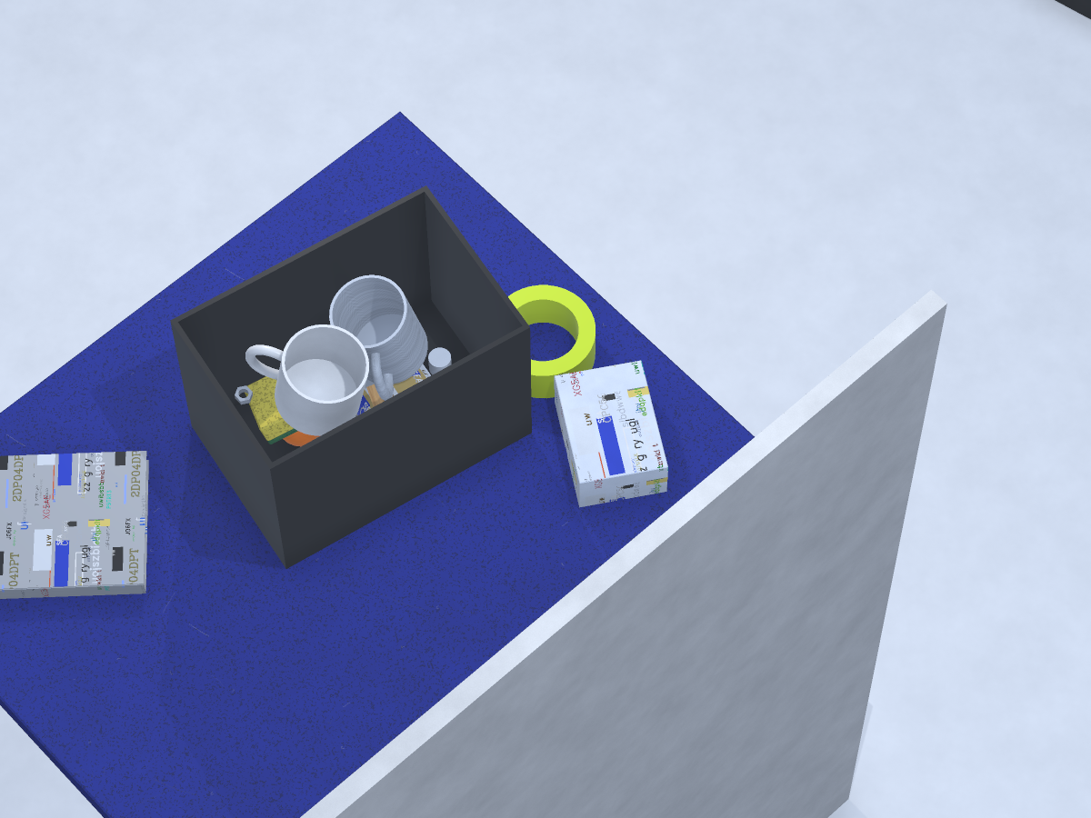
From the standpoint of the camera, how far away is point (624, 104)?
449.8 centimetres

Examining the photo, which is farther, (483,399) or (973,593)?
(973,593)

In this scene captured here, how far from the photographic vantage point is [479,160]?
4455 mm

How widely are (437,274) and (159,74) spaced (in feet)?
3.78

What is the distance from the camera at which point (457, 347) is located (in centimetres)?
354.5

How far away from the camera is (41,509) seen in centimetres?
343.1

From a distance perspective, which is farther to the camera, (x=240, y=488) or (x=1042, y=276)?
(x=1042, y=276)

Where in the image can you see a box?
(610, 433)

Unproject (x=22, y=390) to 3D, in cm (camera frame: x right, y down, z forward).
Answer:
(-67.8, -2.4, 428.5)

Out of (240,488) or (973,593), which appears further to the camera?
(973,593)

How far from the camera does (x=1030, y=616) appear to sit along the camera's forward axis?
412.2cm

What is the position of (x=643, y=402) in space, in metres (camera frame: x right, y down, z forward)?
(0.102, -0.007, 3.452)

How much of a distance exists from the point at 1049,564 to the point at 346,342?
1222 millimetres

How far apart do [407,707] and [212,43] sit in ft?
4.87

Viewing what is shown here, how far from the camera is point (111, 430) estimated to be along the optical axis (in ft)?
11.49

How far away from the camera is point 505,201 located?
4.42 metres

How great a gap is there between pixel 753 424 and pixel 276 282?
1058mm

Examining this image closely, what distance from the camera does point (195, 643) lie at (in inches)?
133.08

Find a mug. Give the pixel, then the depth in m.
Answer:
[316,377], 3.342 m
